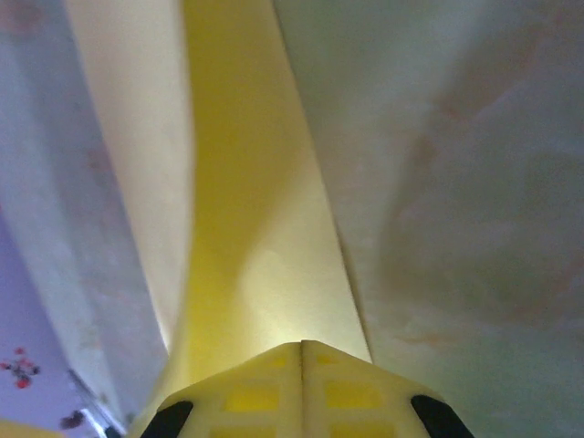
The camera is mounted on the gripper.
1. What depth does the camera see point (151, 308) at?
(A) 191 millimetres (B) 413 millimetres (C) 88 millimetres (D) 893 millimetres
(A)
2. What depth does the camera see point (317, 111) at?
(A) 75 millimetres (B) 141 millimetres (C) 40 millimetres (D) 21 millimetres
(A)
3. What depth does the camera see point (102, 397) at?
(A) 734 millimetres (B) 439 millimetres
(B)
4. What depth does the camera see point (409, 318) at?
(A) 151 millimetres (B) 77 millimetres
(B)
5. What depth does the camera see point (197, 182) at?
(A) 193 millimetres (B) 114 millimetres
(B)
